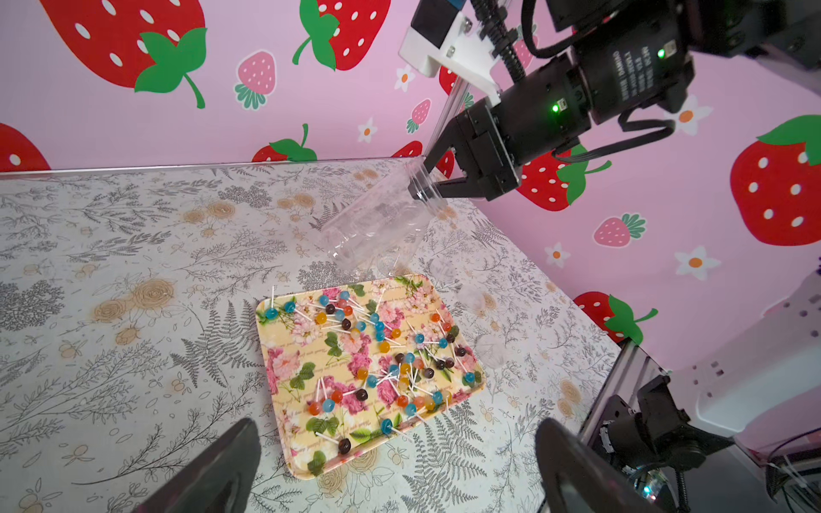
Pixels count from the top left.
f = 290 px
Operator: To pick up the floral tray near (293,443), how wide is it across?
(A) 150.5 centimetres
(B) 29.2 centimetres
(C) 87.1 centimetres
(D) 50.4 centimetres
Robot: (B) 29.2 centimetres
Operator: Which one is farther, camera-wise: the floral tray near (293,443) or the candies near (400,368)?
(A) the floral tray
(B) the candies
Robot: (B) the candies
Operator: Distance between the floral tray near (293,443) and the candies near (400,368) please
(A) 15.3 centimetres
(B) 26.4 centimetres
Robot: (A) 15.3 centimetres
